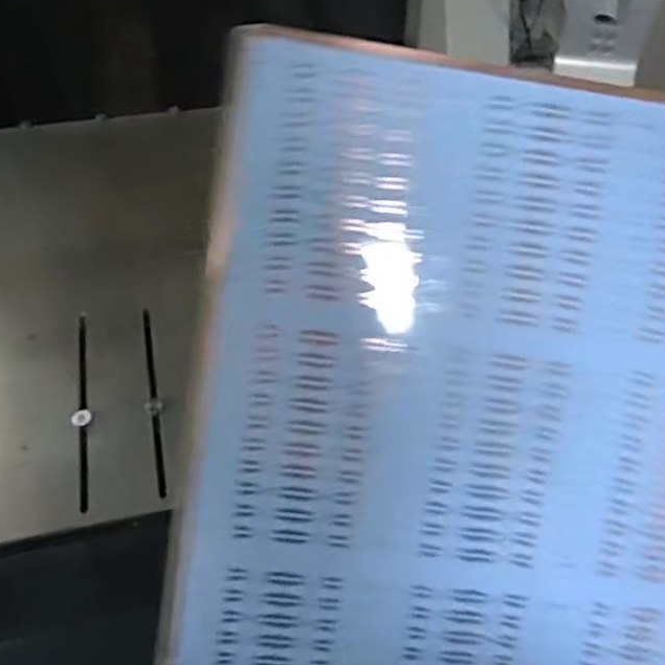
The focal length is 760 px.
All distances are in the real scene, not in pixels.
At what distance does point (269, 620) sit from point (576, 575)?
18.3 centimetres

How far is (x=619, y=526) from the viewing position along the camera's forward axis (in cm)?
45.6

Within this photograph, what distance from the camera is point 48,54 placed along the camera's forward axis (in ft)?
5.75

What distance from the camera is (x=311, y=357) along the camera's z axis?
424 mm

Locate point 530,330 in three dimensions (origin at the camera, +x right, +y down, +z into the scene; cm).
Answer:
(11.4, -0.3, 43.7)

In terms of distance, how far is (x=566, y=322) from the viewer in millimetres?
435

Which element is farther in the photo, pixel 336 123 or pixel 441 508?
pixel 441 508

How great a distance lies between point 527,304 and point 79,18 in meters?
1.71

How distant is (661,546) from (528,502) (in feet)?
0.29

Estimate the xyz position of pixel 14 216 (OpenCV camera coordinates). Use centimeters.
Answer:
(-44.9, -16.7, 105.6)

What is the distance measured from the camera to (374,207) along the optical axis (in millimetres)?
417

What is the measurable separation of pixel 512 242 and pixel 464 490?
0.485ft

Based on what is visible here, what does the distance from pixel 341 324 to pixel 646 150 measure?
195mm

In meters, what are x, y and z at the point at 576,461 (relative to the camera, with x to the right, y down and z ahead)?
(0.144, 0.074, 0.449)

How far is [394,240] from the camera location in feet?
1.39

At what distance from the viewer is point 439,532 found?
0.45 meters

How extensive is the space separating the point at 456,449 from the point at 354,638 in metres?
0.13

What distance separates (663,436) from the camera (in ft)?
1.47

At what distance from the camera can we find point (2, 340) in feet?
3.01

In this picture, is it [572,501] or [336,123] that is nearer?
[336,123]
